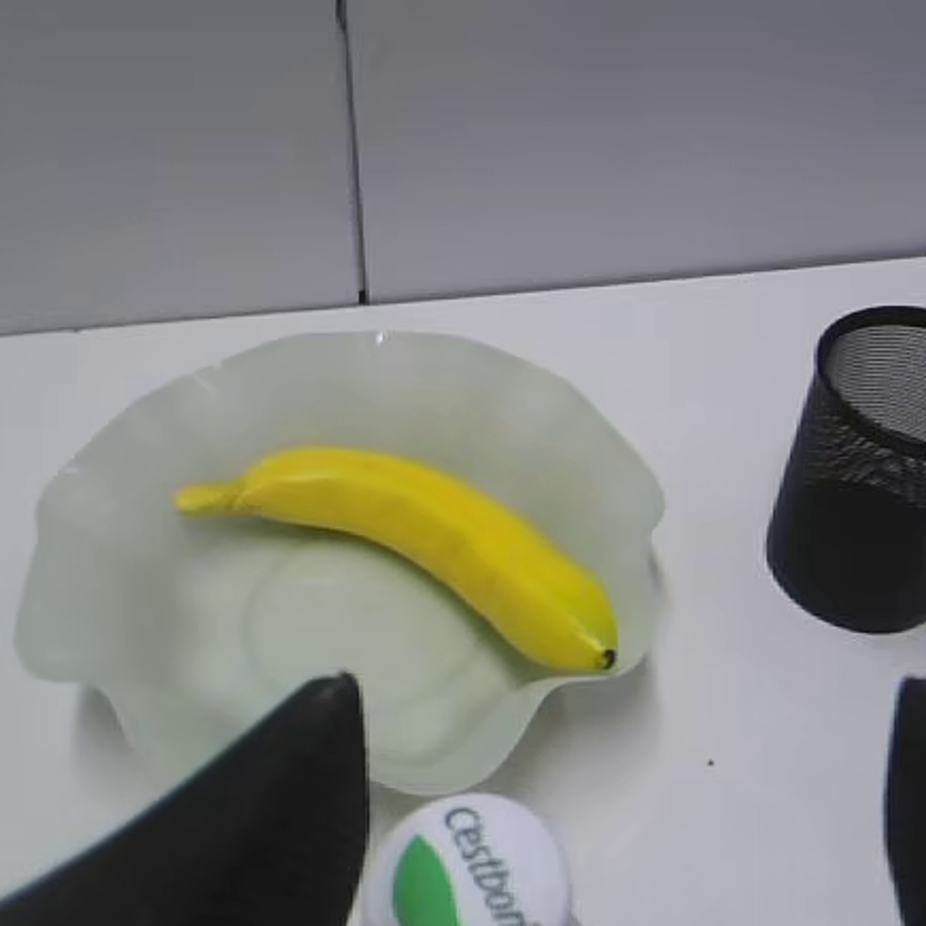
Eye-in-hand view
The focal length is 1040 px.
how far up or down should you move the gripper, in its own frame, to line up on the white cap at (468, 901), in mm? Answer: The up/down move of the end effector in its own frame that lines it up with the white cap at (468, 901) is 36 mm down.
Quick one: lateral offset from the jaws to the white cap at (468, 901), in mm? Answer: Measured left/right from the fingertips, the white cap at (468, 901) sits 22 mm left.
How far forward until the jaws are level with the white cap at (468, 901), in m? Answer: The gripper's remaining advance to be level with the white cap at (468, 901) is 0.019 m.
